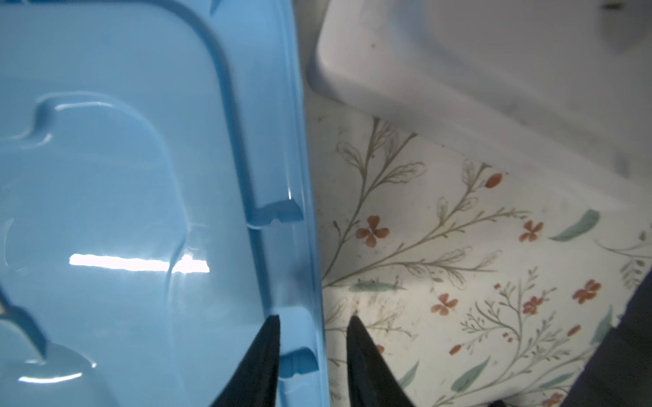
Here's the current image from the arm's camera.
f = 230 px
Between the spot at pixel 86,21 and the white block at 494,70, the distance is 5.2 inches.
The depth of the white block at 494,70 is 3.3 inches.
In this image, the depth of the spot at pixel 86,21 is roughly 2.5 inches.
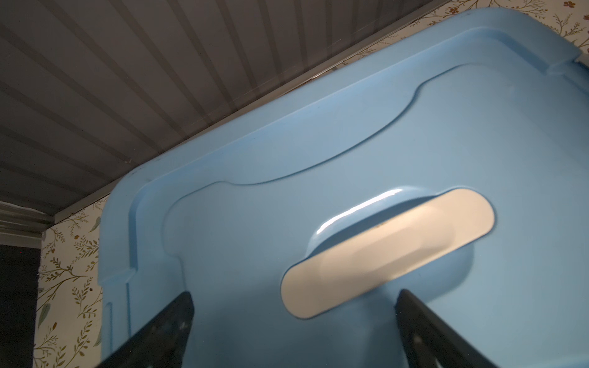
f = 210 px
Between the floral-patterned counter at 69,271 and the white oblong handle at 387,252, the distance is 19.2 inches.
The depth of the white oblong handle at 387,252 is 4.2 inches.
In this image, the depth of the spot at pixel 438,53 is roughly 5.9 inches.
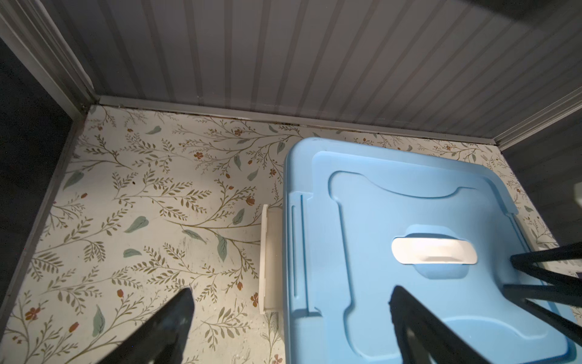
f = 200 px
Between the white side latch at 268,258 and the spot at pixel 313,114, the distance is 16.5 inches.
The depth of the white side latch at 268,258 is 7.6 inches.
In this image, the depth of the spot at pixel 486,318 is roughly 7.9 inches.
